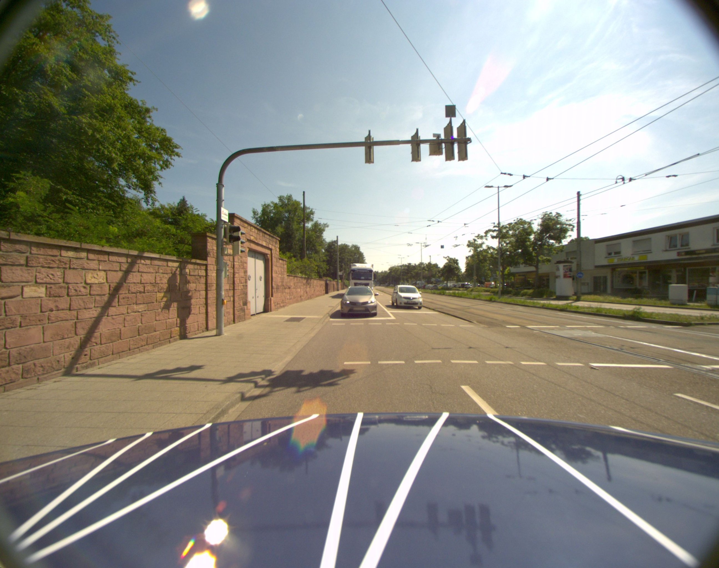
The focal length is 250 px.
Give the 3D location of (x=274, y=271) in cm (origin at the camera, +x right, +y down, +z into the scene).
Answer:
(-447, -76, 1300)

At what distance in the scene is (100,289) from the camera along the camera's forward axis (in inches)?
177

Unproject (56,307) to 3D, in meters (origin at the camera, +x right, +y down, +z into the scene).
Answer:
(-4.67, 0.32, 3.87)

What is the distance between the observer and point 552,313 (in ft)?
47.1

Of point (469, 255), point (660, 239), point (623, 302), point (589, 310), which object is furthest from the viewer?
point (469, 255)

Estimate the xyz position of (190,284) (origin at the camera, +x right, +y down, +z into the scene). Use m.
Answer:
(-4.63, -0.07, 6.87)

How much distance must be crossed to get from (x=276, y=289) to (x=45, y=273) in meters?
9.62

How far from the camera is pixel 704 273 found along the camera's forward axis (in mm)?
23986

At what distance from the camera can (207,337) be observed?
21.3ft

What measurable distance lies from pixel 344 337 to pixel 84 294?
5.68m

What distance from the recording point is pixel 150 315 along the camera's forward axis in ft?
18.3

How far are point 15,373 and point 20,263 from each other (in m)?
1.49

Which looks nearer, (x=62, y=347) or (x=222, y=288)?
(x=62, y=347)

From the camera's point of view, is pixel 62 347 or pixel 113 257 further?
pixel 113 257

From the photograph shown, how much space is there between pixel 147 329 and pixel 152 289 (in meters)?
0.89

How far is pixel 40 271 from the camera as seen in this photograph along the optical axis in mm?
3679

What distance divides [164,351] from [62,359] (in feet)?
6.54

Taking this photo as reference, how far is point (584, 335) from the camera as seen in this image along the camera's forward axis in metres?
8.19

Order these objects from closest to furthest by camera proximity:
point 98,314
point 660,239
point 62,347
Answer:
1. point 62,347
2. point 98,314
3. point 660,239

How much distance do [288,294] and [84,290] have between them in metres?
11.6

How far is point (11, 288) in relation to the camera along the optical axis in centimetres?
338

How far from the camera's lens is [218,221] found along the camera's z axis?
6.83m

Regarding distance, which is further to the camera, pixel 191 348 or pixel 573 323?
pixel 573 323
